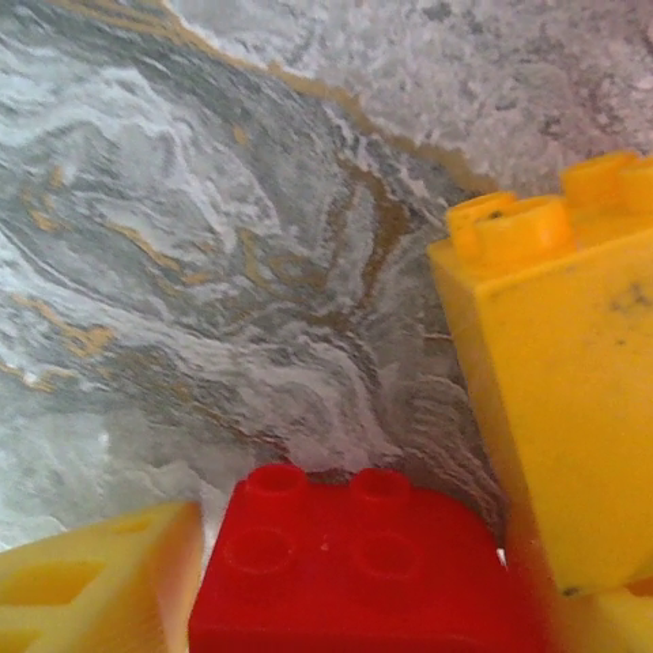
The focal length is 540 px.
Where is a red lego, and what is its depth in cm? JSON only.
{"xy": [374, 563], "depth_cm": 7.0}
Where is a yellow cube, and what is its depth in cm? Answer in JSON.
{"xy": [607, 305], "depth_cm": 5.0}
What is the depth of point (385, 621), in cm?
6.4
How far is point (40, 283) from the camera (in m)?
0.082
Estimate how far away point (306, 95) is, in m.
0.074
